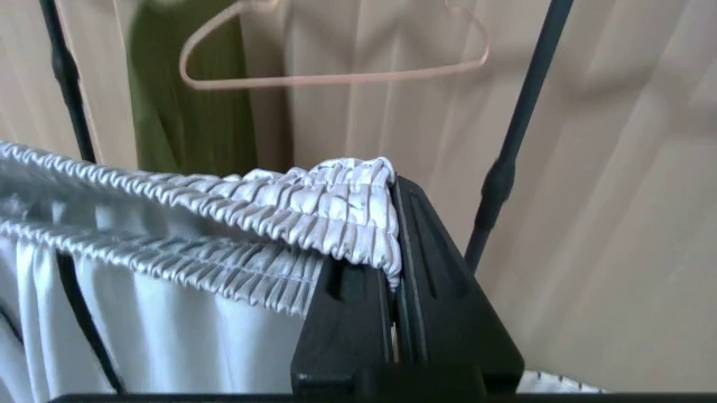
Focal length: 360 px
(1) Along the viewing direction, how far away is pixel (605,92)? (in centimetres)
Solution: 61.3 centimeters
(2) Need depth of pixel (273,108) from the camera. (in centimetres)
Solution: 73.8 centimeters
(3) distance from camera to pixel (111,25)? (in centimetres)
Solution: 71.0 centimeters
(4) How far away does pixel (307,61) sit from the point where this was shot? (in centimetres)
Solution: 67.3 centimeters
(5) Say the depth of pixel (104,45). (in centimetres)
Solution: 73.7 centimeters
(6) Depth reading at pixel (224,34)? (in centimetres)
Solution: 63.3 centimeters
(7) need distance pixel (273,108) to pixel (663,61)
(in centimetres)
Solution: 68.1 centimeters
